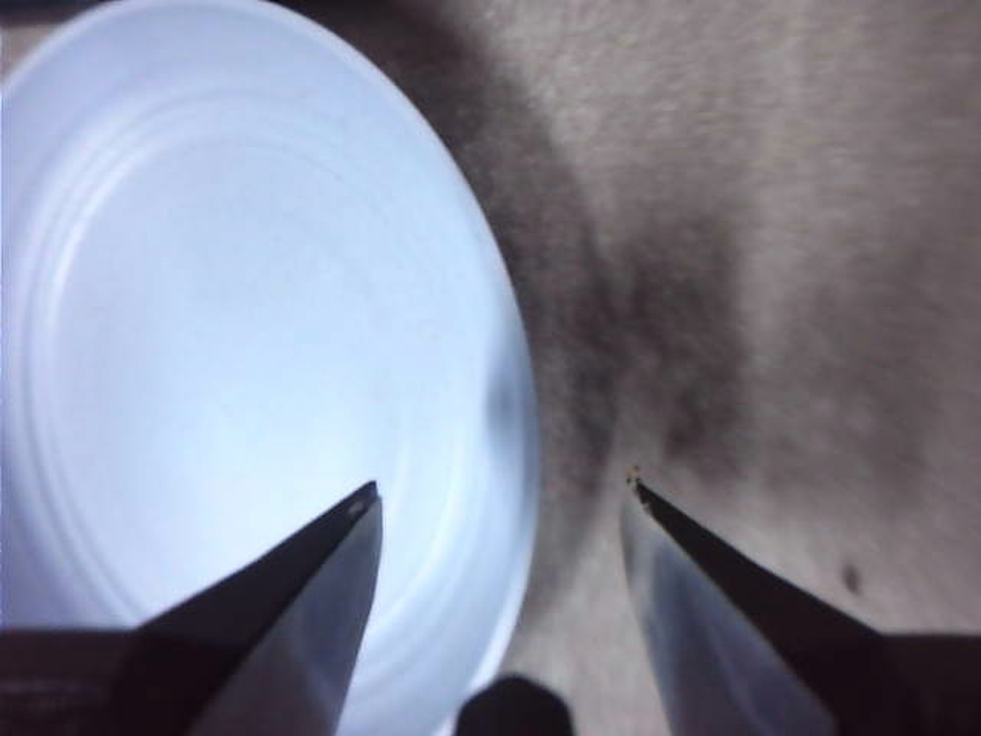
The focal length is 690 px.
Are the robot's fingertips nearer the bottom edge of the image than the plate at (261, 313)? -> Yes.
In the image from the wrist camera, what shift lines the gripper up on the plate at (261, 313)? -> Left: 2.5 in, then up: 0.8 in.
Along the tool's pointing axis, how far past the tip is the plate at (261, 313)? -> About 2.7 in.
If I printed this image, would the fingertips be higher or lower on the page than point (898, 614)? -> Higher.
